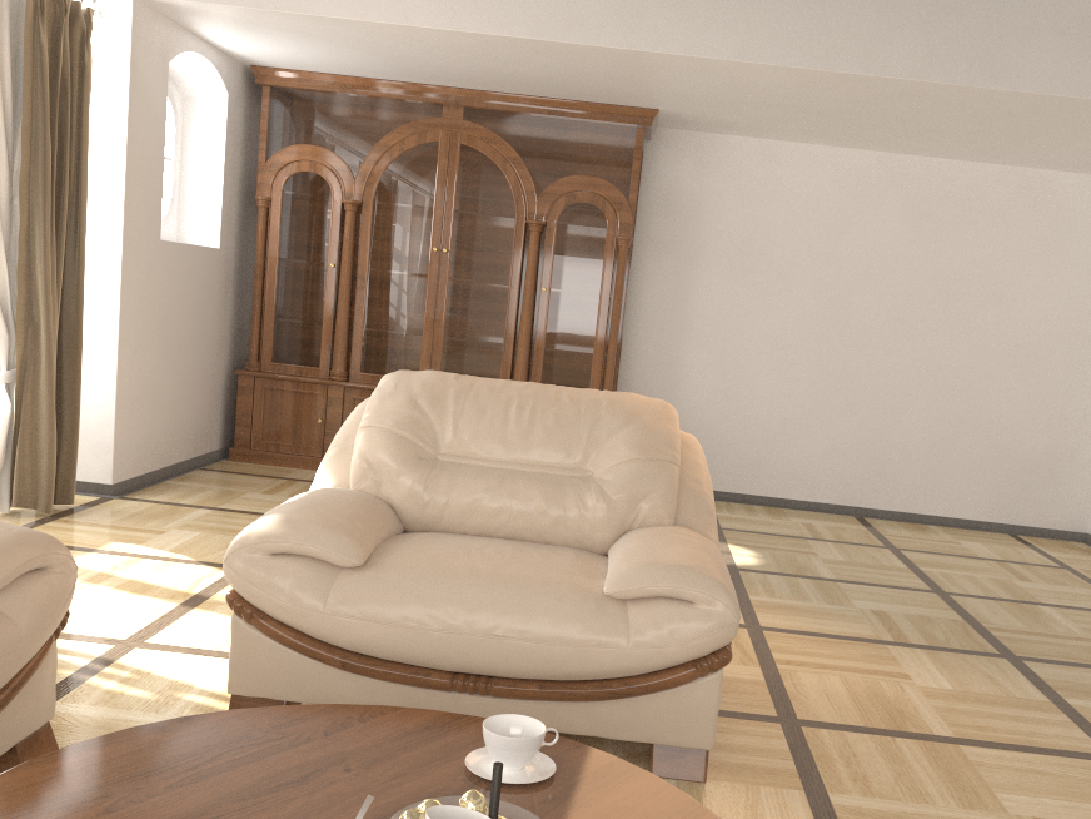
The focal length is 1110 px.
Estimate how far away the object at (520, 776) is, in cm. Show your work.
Edge pixels: (464, 763), (556, 770)
Real size: about 15.0 cm
Apparent size = sqrt((556 - 464)^2 + (770 - 763)^2) = 92 px
Distance = focal length * real size / apparent size = 1110 * 15.0 / 92 = 181.0 cm
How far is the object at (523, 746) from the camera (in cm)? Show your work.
Edge pixels: (483, 739), (556, 739)
Real size: about 11.9 cm
Apparent size = 556 - 483 = 73 px
Distance = focal length * real size / apparent size = 1110 * 11.9 / 73 = 180.9 cm
